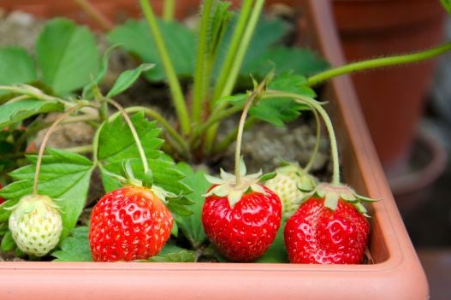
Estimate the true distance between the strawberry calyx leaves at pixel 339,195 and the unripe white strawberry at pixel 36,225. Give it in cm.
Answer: 10.9 centimetres
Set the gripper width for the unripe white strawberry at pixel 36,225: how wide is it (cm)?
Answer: 1.9 centimetres
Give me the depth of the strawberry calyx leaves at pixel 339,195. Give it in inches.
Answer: 19.3 inches
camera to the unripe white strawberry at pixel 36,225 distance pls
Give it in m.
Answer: 0.489 metres
